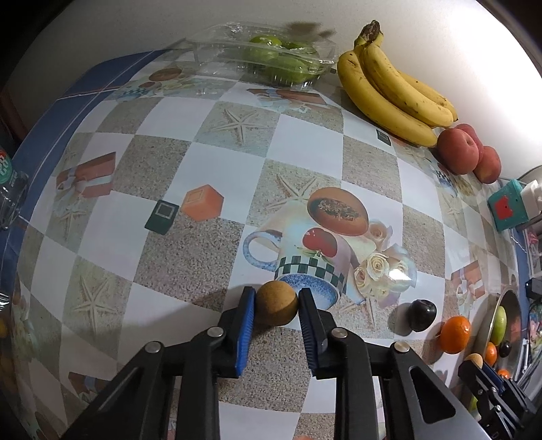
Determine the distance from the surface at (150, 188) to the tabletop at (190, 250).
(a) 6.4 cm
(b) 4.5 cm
(a) 6.4 cm
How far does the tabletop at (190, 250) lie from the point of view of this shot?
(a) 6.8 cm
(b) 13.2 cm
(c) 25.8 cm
(b) 13.2 cm
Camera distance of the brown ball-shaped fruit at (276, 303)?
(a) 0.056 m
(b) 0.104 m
(b) 0.104 m
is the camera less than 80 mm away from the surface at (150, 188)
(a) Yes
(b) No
(b) No
